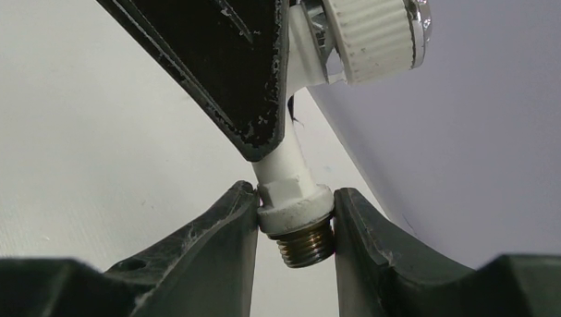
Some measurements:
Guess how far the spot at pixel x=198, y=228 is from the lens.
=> ~9.8 cm
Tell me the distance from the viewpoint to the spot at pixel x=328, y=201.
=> ~13.2 cm
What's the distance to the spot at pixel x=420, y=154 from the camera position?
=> ~69.3 cm
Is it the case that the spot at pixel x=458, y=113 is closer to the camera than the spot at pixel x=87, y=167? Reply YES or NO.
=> NO
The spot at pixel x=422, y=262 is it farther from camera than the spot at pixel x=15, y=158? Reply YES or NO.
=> NO
